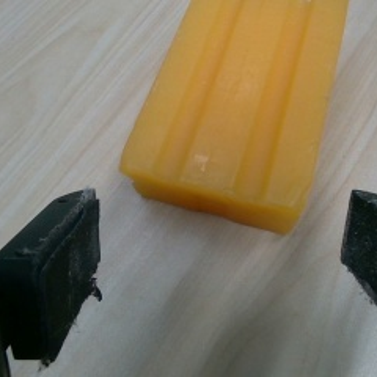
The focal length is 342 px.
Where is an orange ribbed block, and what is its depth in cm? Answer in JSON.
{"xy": [236, 110], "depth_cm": 13.1}
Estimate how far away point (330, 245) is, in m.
0.14
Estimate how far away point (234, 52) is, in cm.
14.2
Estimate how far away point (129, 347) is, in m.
0.13
